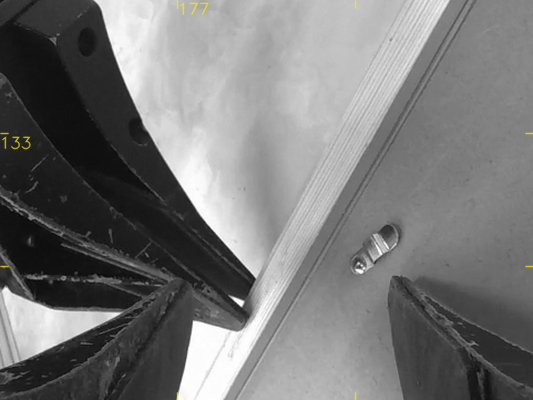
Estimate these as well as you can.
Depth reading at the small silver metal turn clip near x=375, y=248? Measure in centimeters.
about 15.8cm
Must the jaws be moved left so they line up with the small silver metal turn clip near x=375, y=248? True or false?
false
